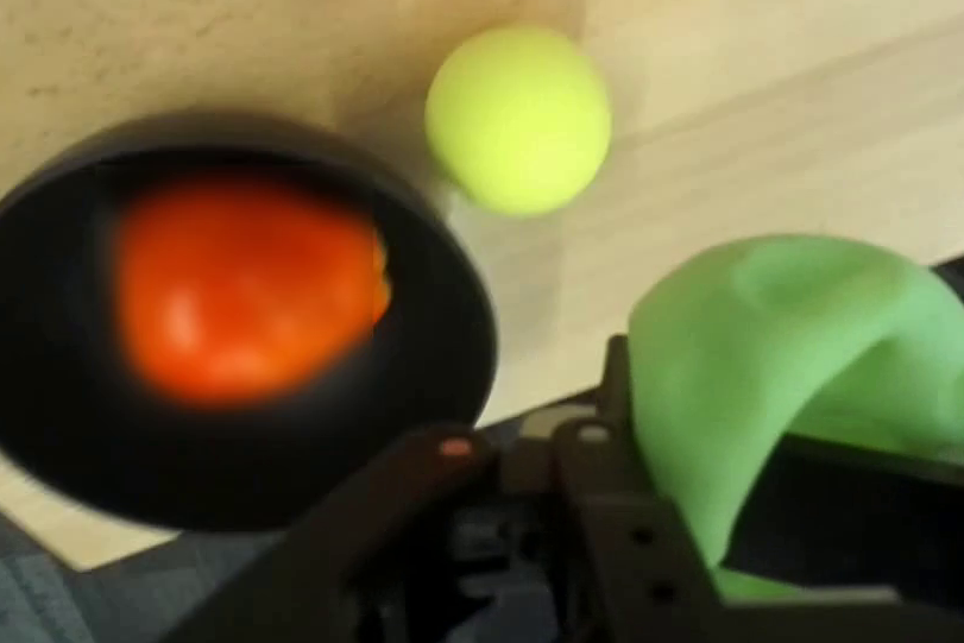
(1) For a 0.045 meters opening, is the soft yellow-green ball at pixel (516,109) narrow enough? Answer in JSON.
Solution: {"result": false}
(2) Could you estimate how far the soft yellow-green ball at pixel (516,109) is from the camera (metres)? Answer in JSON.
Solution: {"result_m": 0.253}
